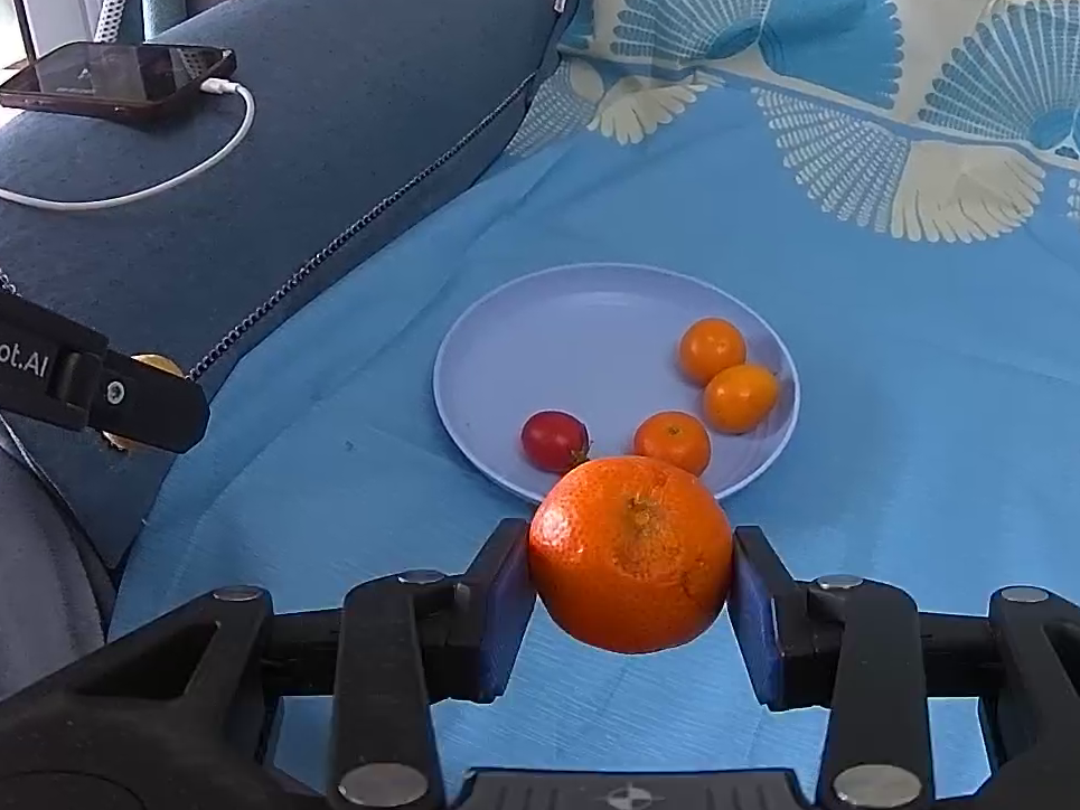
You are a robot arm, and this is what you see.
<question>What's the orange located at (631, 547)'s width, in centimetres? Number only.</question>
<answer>3.1</answer>
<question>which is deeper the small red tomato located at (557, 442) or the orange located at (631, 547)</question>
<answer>small red tomato</answer>
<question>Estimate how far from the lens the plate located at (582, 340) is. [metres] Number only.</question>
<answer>0.482</answer>
